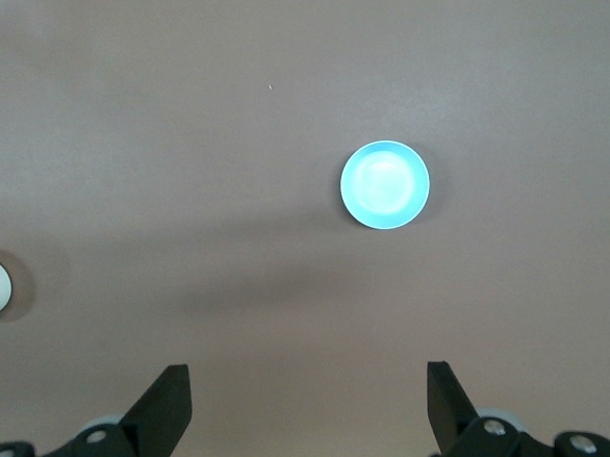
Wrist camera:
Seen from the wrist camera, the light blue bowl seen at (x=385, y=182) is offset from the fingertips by 8.6cm to the right.
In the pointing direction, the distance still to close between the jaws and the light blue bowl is 42.0cm.
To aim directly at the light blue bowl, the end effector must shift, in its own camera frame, up.
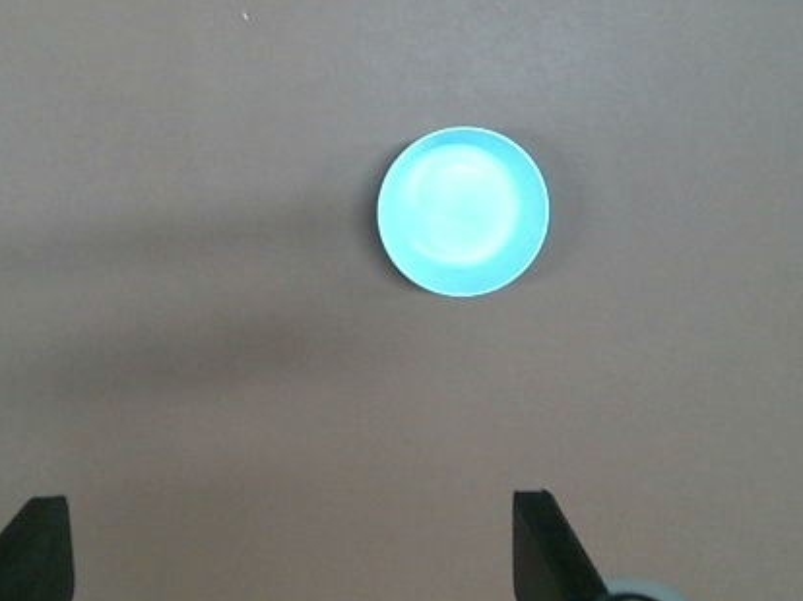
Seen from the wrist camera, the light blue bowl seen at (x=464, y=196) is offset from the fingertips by 10.4cm to the right.
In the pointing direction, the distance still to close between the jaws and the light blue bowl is 39.6cm.
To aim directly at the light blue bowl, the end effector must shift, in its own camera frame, up.
